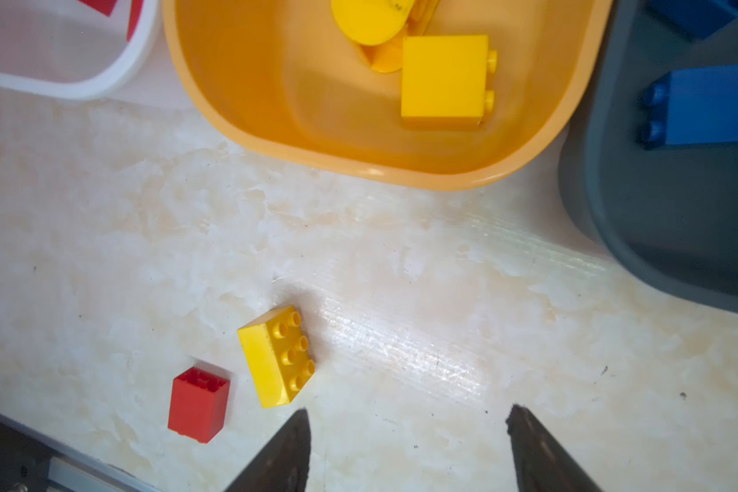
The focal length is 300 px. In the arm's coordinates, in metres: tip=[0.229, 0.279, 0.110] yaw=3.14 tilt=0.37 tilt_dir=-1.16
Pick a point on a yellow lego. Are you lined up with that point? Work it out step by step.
Yellow lego: pixel (273, 341)
Where the gripper would land: (429, 319)
Error right in the picture ≈ -0.089 m
Error up in the picture ≈ -0.006 m
Picture right, in the arm's axes = (cos(yaw), sin(yaw)) = (cos(3.14), sin(3.14)) = (-1.000, 0.002)
Picture up, in the arm's axes = (-sin(yaw), cos(yaw)) = (-0.002, -1.000)
Move = error right · picture right + error up · picture up = -0.089 · (-1.000, 0.002) + (-0.006) · (-0.002, -1.000) = (0.089, 0.006) m
Goal = tip + move = (0.229, 0.279) + (0.089, 0.006) = (0.318, 0.285) m
Length of the move = √(0.089² + 0.006²) = 0.089 m
Lined up (within 0.02 m)? 0.089 ≥ 0.02, so no
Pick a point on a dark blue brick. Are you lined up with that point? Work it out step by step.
Dark blue brick: pixel (706, 104)
Where the gripper would land: (429, 319)
Error right in the picture ≈ 0.129 m
Error up in the picture ≈ 0.108 m
Picture right, in the arm's axes = (cos(yaw), sin(yaw)) = (cos(3.14), sin(3.14)) = (-1.000, 0.002)
Picture up, in the arm's axes = (-sin(yaw), cos(yaw)) = (-0.002, -1.000)
Move = error right · picture right + error up · picture up = 0.129 · (-1.000, 0.002) + 0.108 · (-0.002, -1.000) = (-0.129, -0.108) m
Goal = tip + move = (0.229, 0.279) + (-0.129, -0.108) = (0.100, 0.171) m
Length of the move = √((-0.129)² + (-0.108)²) = 0.168 m
Lined up (within 0.02 m)? 0.168 ≥ 0.02, so no
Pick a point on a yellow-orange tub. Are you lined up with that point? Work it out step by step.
Yellow-orange tub: pixel (279, 82)
Where the gripper would land: (429, 319)
Error right in the picture ≈ -0.087 m
Error up in the picture ≈ 0.134 m
Picture right, in the arm's axes = (cos(yaw), sin(yaw)) = (cos(3.14), sin(3.14)) = (-1.000, 0.002)
Picture up, in the arm's axes = (-sin(yaw), cos(yaw)) = (-0.002, -1.000)
Move = error right · picture right + error up · picture up = -0.087 · (-1.000, 0.002) + 0.134 · (-0.002, -1.000) = (0.087, -0.134) m
Goal = tip + move = (0.229, 0.279) + (0.087, -0.134) = (0.316, 0.145) m
Length of the move = √(0.087² + (-0.134)²) = 0.160 m
Lined up (within 0.02 m)? 0.160 ≥ 0.02, so no
